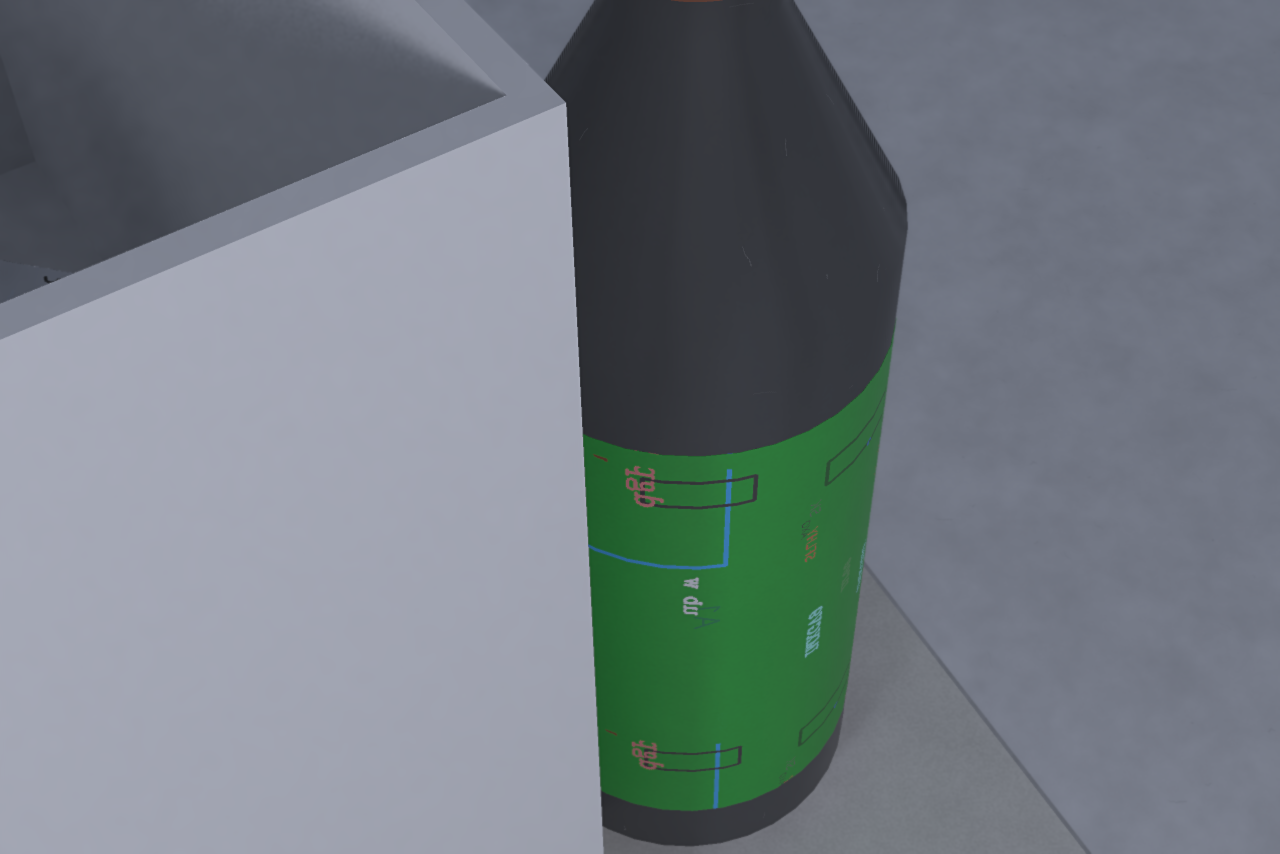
Input: Need the closer of pixel (x=110, y=761) and pixel (x=331, y=201) to the camera.
(A) pixel (x=110, y=761) (B) pixel (x=331, y=201)
Output: B
Input: Pixel (x=531, y=750) is how far from the camera?
(A) 57 cm (B) 110 cm (C) 29 cm
Output: C
Input: how far pixel (x=531, y=750) from pixel (x=791, y=56)
(A) 6 cm (B) 11 cm (C) 23 cm
Output: B
Input: Estimate the distance from the camera to pixel (x=791, y=56).
(A) 16 cm (B) 27 cm (C) 47 cm (D) 81 cm
Output: B
Input: What is the distance between the camera and pixel (x=158, y=792)?
(A) 25 cm (B) 45 cm
Output: A
